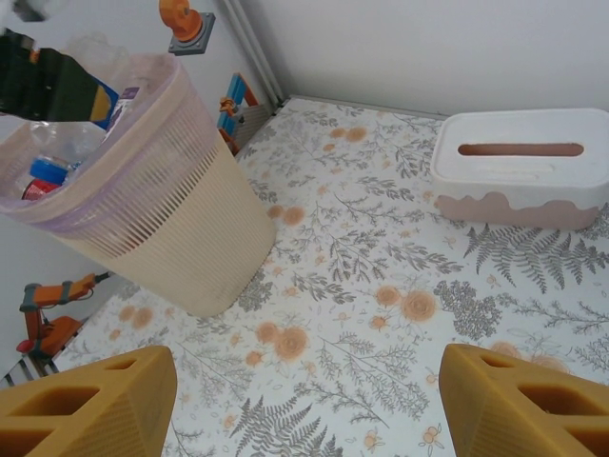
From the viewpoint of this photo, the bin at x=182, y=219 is 40.4 cm away.
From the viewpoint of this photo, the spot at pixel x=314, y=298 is 52.7 cm away.
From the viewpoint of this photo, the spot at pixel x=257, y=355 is 50.7 cm away.
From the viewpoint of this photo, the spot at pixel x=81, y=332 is 66.0 cm away.
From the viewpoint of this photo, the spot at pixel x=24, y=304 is 65.2 cm away.
